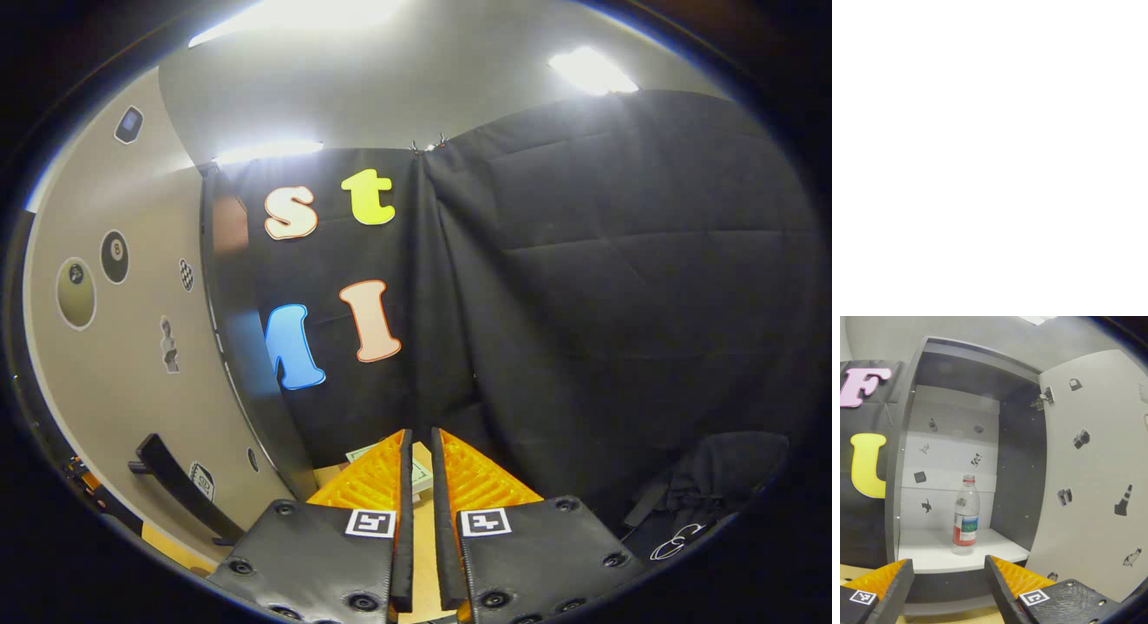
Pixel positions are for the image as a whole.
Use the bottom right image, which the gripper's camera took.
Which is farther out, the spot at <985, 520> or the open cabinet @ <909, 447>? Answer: spot at <985, 520>
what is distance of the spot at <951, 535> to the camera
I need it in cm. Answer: 50.9
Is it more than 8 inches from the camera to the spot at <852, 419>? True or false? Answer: true
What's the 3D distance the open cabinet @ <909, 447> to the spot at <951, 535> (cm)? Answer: 38.4
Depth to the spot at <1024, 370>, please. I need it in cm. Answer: 41.2
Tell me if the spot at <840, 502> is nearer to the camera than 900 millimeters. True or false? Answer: true
